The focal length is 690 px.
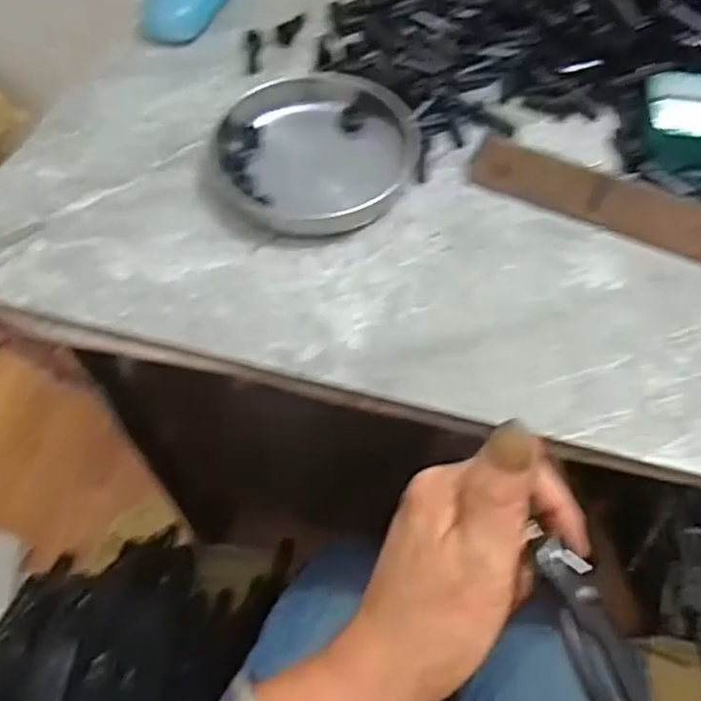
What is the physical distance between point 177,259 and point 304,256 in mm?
82

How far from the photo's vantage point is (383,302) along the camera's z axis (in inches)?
17.09

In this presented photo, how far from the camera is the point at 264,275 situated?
446 millimetres

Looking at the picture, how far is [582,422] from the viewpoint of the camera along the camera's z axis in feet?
1.290

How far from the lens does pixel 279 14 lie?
0.613 metres

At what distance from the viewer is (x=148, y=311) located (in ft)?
1.404

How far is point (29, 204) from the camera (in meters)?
0.489

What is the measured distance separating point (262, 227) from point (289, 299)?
6.5 cm

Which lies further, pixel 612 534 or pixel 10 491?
pixel 10 491

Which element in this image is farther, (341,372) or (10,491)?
(10,491)

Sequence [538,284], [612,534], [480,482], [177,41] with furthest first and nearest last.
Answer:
[612,534] → [177,41] → [538,284] → [480,482]

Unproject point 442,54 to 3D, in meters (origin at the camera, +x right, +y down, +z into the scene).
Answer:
(0.076, -0.244, 0.553)

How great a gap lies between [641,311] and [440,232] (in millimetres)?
139

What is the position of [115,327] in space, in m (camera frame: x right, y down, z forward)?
(-0.138, -0.014, 0.420)

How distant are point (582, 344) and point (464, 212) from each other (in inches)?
4.87

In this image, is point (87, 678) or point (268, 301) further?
point (87, 678)

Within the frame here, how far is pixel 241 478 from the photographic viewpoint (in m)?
0.971

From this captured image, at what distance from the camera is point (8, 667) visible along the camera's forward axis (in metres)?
0.871

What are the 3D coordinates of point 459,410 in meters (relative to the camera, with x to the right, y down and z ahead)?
(0.063, 0.034, 0.397)

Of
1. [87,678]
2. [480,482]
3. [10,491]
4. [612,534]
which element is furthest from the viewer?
[10,491]

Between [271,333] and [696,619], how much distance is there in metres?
0.943

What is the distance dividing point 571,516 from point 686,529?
0.920 metres

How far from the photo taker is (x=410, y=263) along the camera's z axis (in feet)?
1.469
